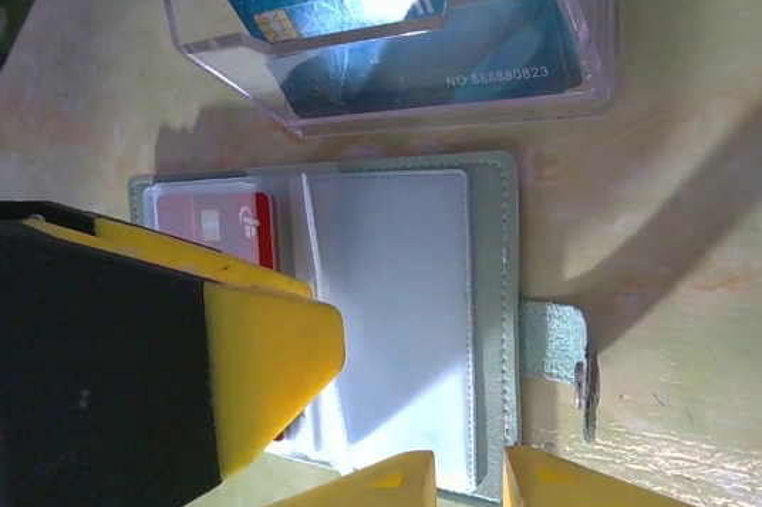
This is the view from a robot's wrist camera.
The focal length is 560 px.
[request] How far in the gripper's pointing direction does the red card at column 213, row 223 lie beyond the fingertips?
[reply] Approximately 10.9 centimeters.
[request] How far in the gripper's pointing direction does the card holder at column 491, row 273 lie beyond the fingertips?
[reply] Approximately 6.7 centimeters.
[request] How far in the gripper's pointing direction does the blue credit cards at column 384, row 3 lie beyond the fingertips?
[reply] Approximately 7.6 centimeters.
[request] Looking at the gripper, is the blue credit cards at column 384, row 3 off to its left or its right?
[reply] Left, as far as I can tell.
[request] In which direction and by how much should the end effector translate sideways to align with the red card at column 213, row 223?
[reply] About 8.6 centimeters to the left, I think.
